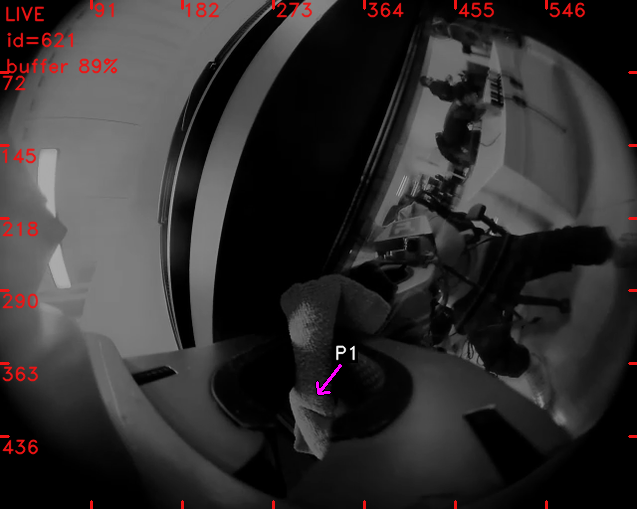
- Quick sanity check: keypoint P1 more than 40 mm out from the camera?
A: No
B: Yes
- B: Yes
